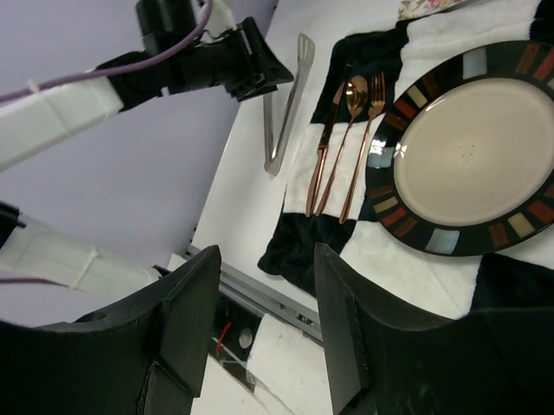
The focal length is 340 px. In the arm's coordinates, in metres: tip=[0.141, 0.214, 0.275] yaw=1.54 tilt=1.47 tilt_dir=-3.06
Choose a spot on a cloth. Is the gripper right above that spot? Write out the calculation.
Cloth: pixel (514, 277)
Where the gripper would land: (484, 329)
Error right in the image ≈ 0.036 m
Error up in the image ≈ 0.037 m
Image right, in the arm's axes = (cos(yaw), sin(yaw)) = (cos(1.54), sin(1.54)) = (0.031, 1.000)
Image up, in the arm's axes = (-sin(yaw), cos(yaw)) = (-1.000, 0.031)
Move = error right × image right + error up × image up = 0.036 × (0.031, 1.000) + 0.037 × (-1.000, 0.031) = (-0.036, 0.037) m
New position = tip + move = (0.141, 0.214) + (-0.036, 0.037) = (0.105, 0.251) m
Length of the move = √((-0.036)² + 0.037²) = 0.052 m
Lined up (within 0.02 m)? 0.052 ≥ 0.02, so no
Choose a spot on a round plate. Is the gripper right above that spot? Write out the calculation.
Round plate: pixel (460, 169)
Where the gripper would land: (484, 329)
Error right in the image ≈ 0.027 m (measured in the arm's xy plane; from this camera angle, the point appears left of the landing spot)
Error up in the image ≈ 0.153 m
Image right, in the arm's axes = (cos(yaw), sin(yaw)) = (cos(1.54), sin(1.54)) = (0.031, 1.000)
Image up, in the arm's axes = (-sin(yaw), cos(yaw)) = (-1.000, 0.031)
Move = error right × image right + error up × image up = 0.027 × (0.031, 1.000) + 0.153 × (-1.000, 0.031) = (-0.152, 0.032) m
New position = tip + move = (0.141, 0.214) + (-0.152, 0.032) = (-0.011, 0.246) m
Length of the move = √((-0.152)² + 0.032²) = 0.155 m
Lined up (within 0.02 m)? 0.155 ≥ 0.02, so no
